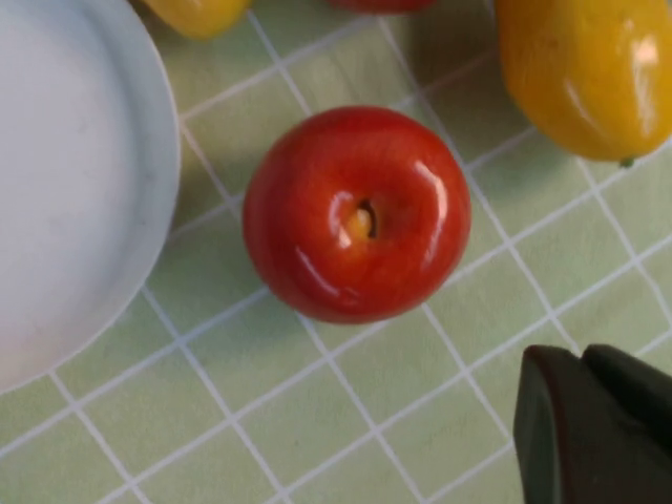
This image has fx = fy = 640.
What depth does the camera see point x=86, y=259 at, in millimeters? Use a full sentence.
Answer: Point x=86, y=259 is at a depth of 253 millimeters.
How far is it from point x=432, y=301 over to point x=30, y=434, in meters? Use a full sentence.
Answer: The estimated distance from point x=30, y=434 to point x=432, y=301 is 0.173 meters.
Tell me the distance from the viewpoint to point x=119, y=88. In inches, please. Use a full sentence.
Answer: From the lens, point x=119, y=88 is about 10.0 inches away.
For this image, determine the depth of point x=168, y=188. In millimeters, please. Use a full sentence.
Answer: Relative to the camera, point x=168, y=188 sits at a depth of 243 millimeters.
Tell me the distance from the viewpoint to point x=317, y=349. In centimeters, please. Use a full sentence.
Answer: In camera coordinates, point x=317, y=349 has a depth of 27.2 centimeters.
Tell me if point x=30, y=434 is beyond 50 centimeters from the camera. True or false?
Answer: False
